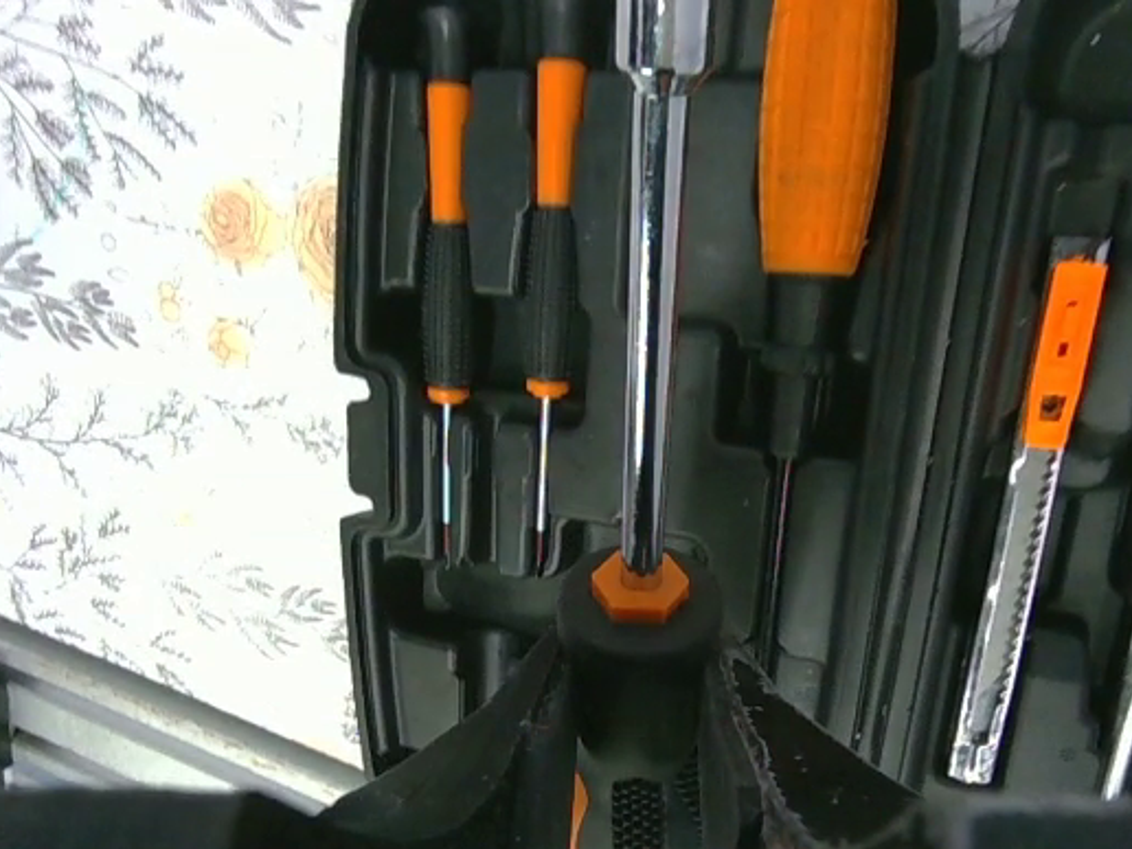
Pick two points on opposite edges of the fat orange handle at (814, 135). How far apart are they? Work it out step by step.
Physical size ≈ 2.6 cm
Endpoints: (759, 131), (882, 141)
Size in pixels = √((882 - 759)² + (141 - 131)²) = 123 px
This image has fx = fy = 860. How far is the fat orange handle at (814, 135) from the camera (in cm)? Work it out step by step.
Distance = focal length · physical size / size in pixels = 860 · 2.6 / 123 = 18.2 cm
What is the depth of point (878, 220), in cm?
18.4
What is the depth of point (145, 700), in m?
0.342
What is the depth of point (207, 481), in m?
0.300
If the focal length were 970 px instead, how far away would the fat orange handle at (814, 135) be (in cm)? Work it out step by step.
Distance = focal length · physical size / size in pixels = 970 · 2.6 / 123 = 20.5 cm
